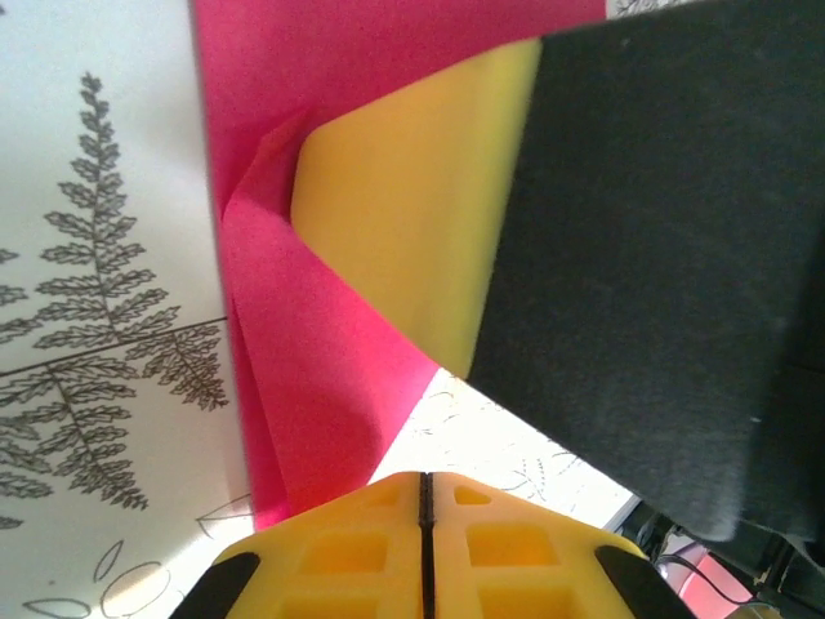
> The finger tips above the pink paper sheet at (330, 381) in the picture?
No
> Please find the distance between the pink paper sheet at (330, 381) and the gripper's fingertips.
Around 1.1 in
